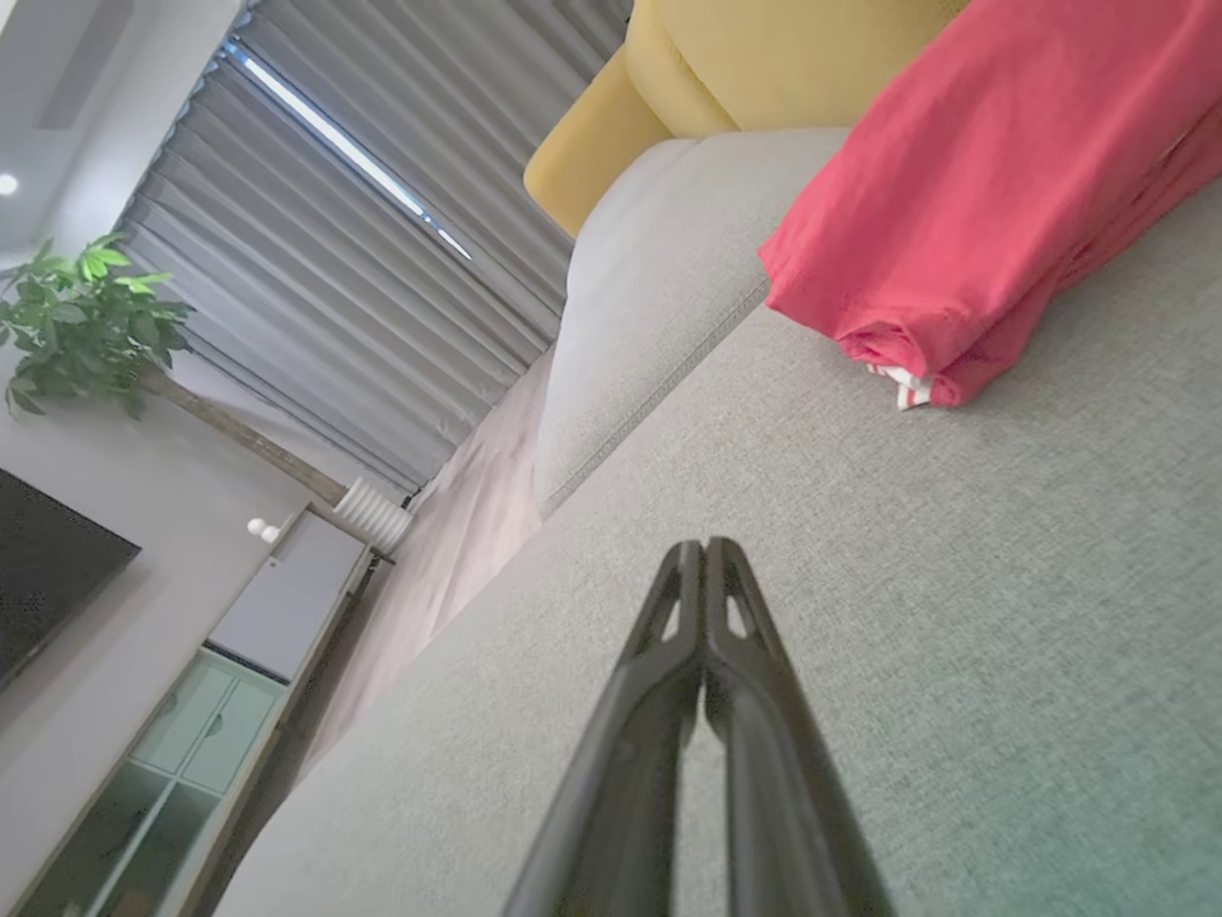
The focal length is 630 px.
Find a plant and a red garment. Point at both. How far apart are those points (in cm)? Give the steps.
Plant: at (84, 317), depth ≈ 246.3 cm
Red garment: at (1029, 190), depth ≈ 19.6 cm
Gap in the image plane ≈ 270.6 cm
Depth gap = 246.3 - 19.6 = 226.7 cm
Distance = sqrt(gap in the image plane^2 + depth gap^2) = sqrt(270.6^2 + 226.7^2) = 353.0 cm
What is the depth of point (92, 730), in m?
1.96
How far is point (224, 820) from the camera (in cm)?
181.3
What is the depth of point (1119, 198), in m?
0.18
